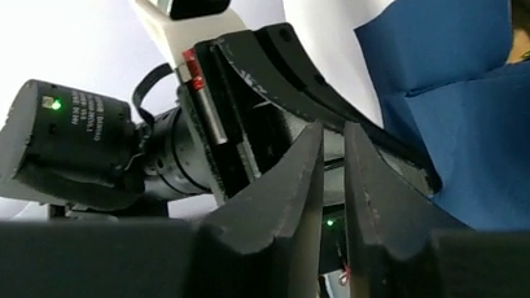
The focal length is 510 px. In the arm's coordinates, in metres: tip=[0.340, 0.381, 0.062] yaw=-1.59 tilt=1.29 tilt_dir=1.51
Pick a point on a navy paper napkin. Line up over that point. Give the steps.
Navy paper napkin: at (504, 130)
Going straight down, the gripper lands at: (480, 100)
Gap right in the picture ≈ 0.012 m
Gap up in the picture ≈ -0.001 m
Picture right, in the arm's axes = (cos(yaw), sin(yaw)) = (cos(-1.59), sin(-1.59)) = (-0.019, -1.000)
Picture up, in the arm's axes = (-sin(yaw), cos(yaw)) = (1.000, -0.019)
Move = gap right × picture right + gap up × picture up = 0.012 × (-0.019, -1.000) + (-0.001) × (1.000, -0.019) = (-0.001, -0.012) m
Goal = tip + move = (0.340, 0.381) + (-0.001, -0.012) = (0.339, 0.369) m
Distance to move = √((-0.001)² + (-0.012)²) = 0.012 m
Lined up already (within 0.02 m)? 0.012 < 0.02, so yes
